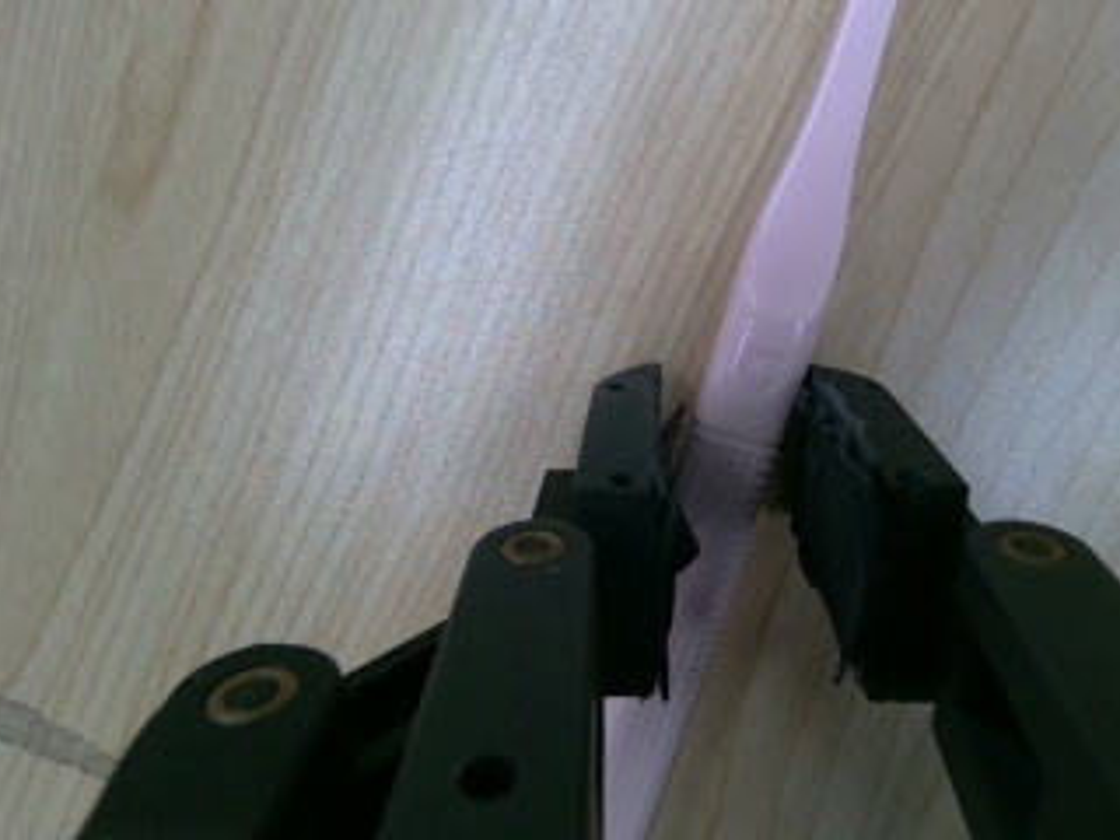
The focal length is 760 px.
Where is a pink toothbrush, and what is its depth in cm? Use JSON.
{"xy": [768, 330], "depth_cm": 8.6}
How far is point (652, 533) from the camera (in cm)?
7.1
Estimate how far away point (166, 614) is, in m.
0.12
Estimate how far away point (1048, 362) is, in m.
0.10
